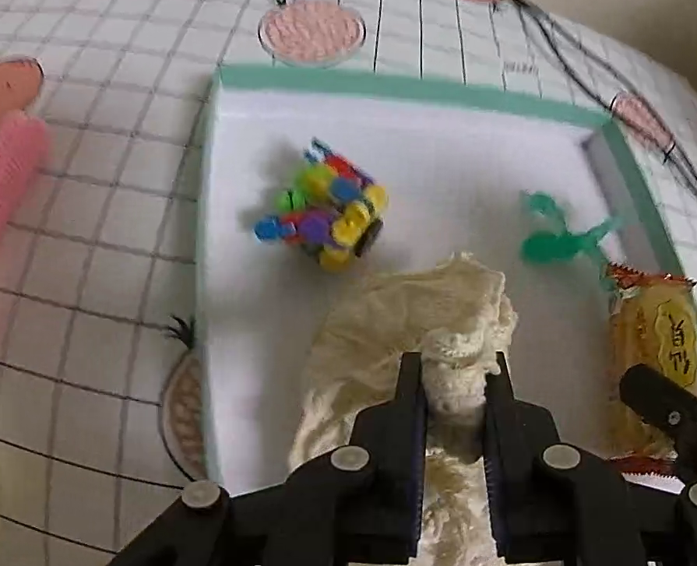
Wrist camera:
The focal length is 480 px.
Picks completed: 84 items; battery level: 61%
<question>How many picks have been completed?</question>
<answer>84 items have been picked so far.</answer>
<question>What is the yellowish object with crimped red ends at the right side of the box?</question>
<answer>It is a packaged item, probably a snack, in a sealed wrapper.</answer>
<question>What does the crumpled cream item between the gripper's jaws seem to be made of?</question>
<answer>It seems to be made of soft fabric.</answer>
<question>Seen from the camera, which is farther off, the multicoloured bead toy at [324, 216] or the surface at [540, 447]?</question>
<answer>Measured from the camera, the farther of the multicoloured bead toy at [324, 216] and the surface at [540, 447] is the multicoloured bead toy at [324, 216].</answer>
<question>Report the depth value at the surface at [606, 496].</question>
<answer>The surface at [606, 496] appears at a camera distance of 6.2cm.</answer>
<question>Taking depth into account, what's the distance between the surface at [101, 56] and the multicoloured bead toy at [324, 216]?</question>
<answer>The distance of the surface at [101, 56] from the multicoloured bead toy at [324, 216] is about 17.2cm.</answer>
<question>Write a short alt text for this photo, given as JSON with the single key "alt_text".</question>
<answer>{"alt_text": "A black gripper holds a crumpled cream cloth over a shallow white box containing a colourful toy, a green figure and a wrapped snack."}</answer>
